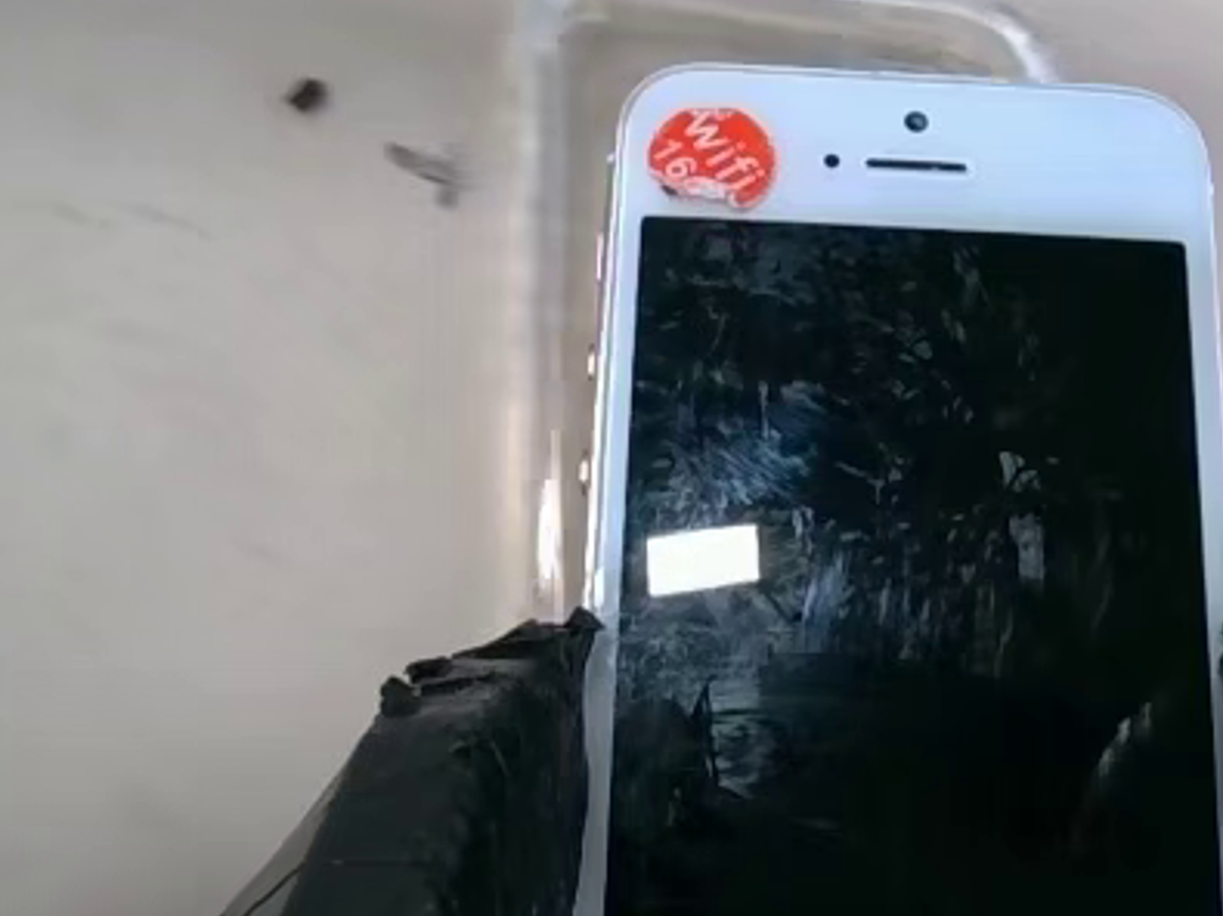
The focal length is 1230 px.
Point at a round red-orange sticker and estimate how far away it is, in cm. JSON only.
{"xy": [707, 153], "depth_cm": 10.9}
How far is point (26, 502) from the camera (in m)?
0.100
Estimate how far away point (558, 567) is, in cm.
10.9
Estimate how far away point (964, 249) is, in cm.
10.9
